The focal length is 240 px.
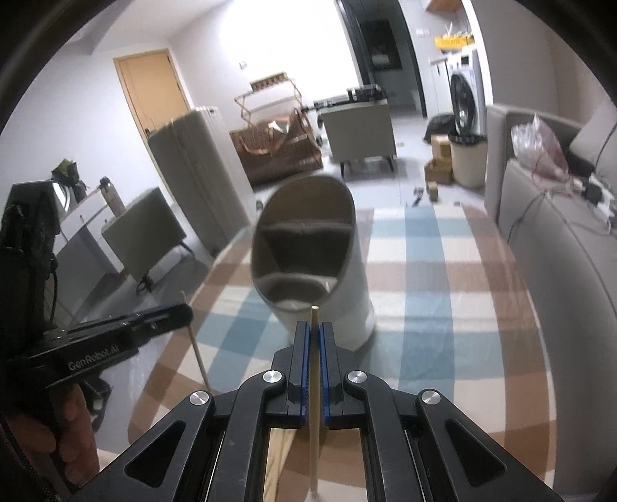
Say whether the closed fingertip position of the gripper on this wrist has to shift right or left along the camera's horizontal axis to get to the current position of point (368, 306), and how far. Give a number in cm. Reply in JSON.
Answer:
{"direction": "right", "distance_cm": 6.0}

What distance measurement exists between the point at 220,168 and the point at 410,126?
2.483m

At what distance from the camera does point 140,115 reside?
1653 mm

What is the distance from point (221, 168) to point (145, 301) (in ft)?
2.925

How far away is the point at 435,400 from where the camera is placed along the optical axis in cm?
5.5

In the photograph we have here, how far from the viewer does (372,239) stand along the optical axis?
42.0 cm

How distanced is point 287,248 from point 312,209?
4.9 centimetres

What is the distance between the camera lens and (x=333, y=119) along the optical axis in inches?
50.10

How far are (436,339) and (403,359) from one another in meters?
0.048

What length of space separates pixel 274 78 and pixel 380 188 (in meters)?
1.673

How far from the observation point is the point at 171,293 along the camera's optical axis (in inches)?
43.43

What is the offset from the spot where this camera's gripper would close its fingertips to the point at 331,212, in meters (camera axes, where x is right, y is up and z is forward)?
(0.015, 0.091, 0.098)

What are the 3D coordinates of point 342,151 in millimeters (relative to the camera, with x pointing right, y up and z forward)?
(181, 770, 1426)

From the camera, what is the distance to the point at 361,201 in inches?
49.30

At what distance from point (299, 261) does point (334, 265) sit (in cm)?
4.3

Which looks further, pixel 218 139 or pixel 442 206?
pixel 218 139

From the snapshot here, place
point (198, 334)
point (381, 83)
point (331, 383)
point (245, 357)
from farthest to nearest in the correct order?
point (381, 83) → point (198, 334) → point (245, 357) → point (331, 383)

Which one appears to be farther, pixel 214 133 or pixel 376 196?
pixel 376 196

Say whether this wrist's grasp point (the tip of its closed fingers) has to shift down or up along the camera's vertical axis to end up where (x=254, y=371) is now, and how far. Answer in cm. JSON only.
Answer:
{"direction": "down", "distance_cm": 9.9}

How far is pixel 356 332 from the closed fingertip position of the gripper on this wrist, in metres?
0.130

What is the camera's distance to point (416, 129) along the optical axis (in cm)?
220.4

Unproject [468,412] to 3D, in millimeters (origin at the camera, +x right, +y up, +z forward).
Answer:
(158, -148, 174)

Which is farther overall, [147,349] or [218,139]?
[218,139]

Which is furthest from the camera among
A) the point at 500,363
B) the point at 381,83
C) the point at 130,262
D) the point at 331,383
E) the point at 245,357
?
the point at 381,83

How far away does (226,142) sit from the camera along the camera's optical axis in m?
1.066

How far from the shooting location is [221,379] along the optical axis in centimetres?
28.4

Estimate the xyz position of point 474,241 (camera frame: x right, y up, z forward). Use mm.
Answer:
(275, 46, 341)
